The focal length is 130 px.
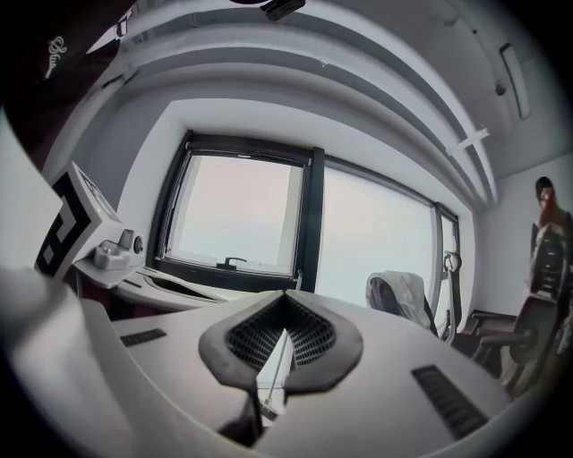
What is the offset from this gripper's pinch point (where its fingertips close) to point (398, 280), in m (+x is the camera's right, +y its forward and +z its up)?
(0.526, 0.383, -0.199)

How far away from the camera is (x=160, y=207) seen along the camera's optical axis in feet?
1.986

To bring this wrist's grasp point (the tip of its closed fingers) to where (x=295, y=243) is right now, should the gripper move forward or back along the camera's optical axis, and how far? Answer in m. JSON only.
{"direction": "forward", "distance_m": 0.663}

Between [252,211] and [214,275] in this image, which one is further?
[252,211]

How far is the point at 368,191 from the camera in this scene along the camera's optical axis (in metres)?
0.980

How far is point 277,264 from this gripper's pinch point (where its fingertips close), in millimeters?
696

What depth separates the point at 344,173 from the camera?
0.960 m

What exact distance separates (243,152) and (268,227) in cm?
49.8

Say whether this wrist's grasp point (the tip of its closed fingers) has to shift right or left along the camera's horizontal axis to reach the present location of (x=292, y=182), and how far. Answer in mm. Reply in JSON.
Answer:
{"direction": "right", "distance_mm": 50}

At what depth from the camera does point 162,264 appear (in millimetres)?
593

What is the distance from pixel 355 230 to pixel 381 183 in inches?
20.19

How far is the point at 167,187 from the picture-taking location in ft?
2.063

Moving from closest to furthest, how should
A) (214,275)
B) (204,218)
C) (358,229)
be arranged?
(214,275)
(204,218)
(358,229)

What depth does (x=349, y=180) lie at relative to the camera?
0.960 meters

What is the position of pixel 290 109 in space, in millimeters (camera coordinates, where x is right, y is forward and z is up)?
(25, 569, 595)

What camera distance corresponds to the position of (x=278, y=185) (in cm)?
83.6

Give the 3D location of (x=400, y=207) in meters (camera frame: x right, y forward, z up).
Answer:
(1.070, 1.035, 0.164)

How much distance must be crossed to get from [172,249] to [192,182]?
431mm

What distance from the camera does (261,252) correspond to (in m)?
0.770

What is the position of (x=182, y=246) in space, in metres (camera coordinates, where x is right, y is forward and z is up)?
(-0.620, 0.693, -0.126)

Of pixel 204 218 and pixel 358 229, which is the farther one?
pixel 358 229

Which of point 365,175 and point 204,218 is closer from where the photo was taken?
point 204,218

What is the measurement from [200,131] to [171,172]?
1.163ft

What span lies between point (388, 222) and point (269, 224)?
97.3 centimetres

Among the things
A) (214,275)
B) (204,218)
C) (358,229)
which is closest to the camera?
(214,275)

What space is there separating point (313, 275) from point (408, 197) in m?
1.255

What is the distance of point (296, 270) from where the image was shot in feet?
2.341
